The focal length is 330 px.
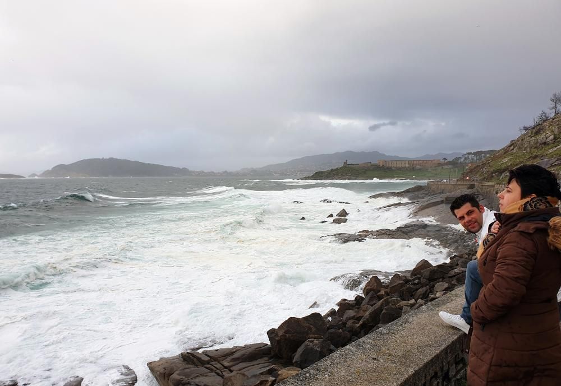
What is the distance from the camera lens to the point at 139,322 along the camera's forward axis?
21.7ft

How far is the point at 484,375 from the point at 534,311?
0.52 meters

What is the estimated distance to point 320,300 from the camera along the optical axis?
24.0ft

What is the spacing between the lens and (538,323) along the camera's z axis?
1.92 m

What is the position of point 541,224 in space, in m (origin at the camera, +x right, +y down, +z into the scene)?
(1.44, 0.17, 1.79)

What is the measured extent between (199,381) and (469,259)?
7.39 meters

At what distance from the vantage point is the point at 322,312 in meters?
6.62

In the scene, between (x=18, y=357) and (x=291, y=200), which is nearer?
(x=18, y=357)

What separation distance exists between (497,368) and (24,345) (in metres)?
7.16

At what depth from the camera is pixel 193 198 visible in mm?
42938

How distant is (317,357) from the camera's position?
3.88 m

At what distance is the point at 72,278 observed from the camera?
9.52 m

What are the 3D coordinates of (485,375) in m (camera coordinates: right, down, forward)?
(1.29, 1.15, 2.06)

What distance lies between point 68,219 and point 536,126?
43.3 m

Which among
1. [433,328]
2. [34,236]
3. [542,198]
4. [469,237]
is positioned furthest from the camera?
[34,236]

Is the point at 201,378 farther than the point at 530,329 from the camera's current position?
Yes

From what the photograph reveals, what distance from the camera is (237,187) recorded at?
68312 millimetres

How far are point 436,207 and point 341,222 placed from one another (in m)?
5.35

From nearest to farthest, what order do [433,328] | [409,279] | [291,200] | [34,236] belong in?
[433,328], [409,279], [34,236], [291,200]

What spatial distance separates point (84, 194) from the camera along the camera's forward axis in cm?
4259

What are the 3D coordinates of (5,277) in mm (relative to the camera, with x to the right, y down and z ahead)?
(-7628, 2333, 9039)

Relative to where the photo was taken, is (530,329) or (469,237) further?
(469,237)

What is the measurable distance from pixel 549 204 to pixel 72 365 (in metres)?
6.42
